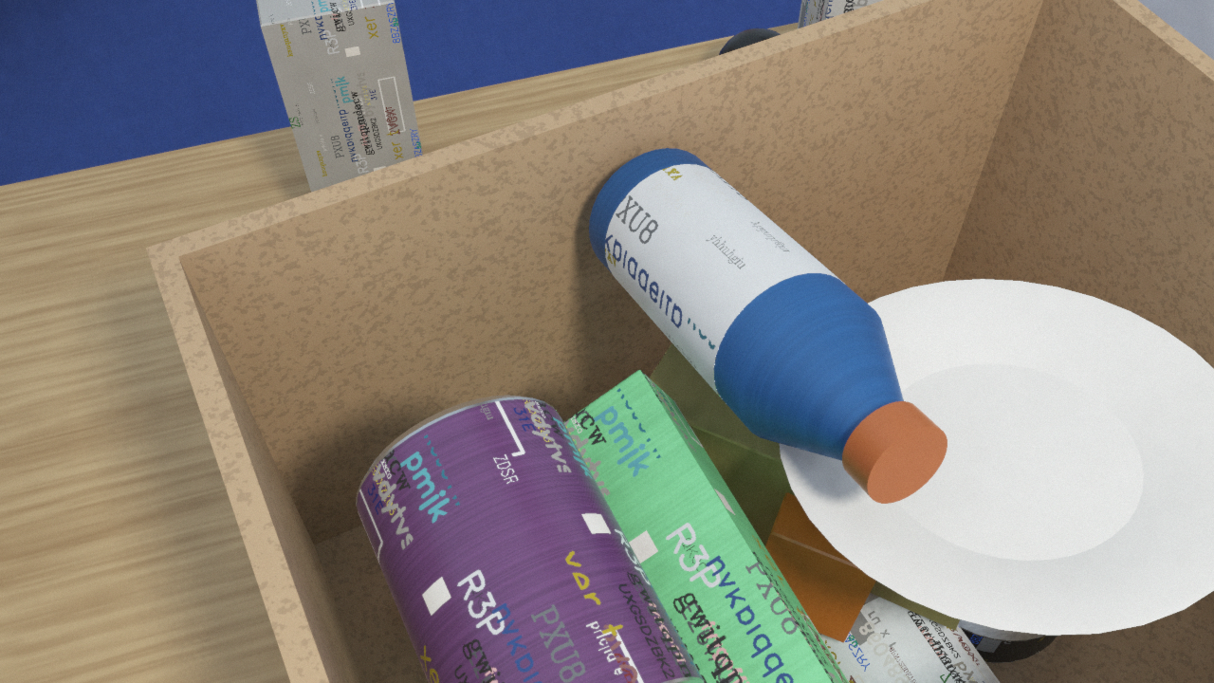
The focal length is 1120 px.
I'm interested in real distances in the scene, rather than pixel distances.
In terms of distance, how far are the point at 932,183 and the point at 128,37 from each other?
1.884m

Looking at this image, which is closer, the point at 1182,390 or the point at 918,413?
the point at 918,413

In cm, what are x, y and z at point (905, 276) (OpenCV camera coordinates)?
(16.8, -3.7, 63.5)

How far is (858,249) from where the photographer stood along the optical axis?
1.935 feet

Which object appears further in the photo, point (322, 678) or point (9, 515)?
point (9, 515)

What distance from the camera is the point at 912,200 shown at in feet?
1.897

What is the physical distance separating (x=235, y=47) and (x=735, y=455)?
1859mm

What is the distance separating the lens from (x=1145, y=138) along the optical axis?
0.479 m

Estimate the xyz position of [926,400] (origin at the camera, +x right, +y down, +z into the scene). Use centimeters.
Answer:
(12.0, 2.2, 42.3)

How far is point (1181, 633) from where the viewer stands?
0.529 meters

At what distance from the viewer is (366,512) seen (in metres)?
0.356

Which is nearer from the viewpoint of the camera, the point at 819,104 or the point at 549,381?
the point at 819,104

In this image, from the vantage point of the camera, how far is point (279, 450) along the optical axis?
1.607 feet

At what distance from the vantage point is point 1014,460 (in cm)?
39.9

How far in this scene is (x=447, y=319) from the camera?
0.476 meters

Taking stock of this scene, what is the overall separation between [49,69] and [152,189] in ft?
5.030

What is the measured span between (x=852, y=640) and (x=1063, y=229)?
0.232 m
